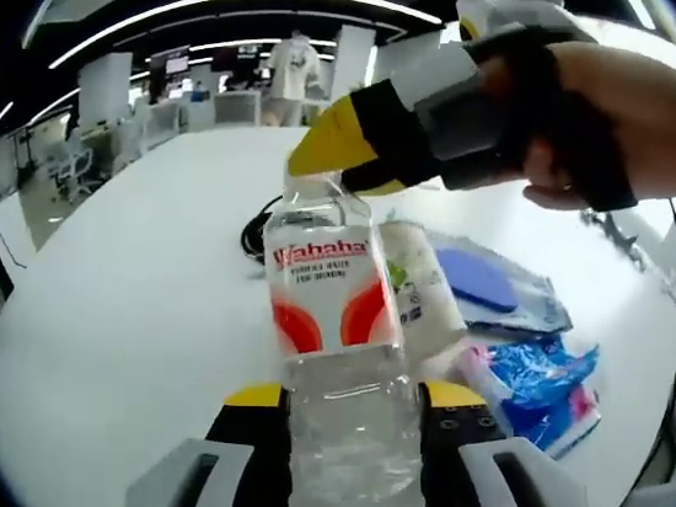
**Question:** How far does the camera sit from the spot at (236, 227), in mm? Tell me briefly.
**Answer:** In camera coordinates, the spot at (236, 227) has a depth of 286 mm.

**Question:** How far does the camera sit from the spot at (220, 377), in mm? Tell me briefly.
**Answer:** In camera coordinates, the spot at (220, 377) has a depth of 141 mm.

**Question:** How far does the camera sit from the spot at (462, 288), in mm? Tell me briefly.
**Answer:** In camera coordinates, the spot at (462, 288) has a depth of 220 mm.

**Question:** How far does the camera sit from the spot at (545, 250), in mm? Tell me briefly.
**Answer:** In camera coordinates, the spot at (545, 250) has a depth of 346 mm.

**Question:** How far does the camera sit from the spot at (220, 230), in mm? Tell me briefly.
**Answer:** In camera coordinates, the spot at (220, 230) has a depth of 279 mm.

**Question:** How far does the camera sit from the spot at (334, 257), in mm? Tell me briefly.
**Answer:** In camera coordinates, the spot at (334, 257) has a depth of 109 mm.

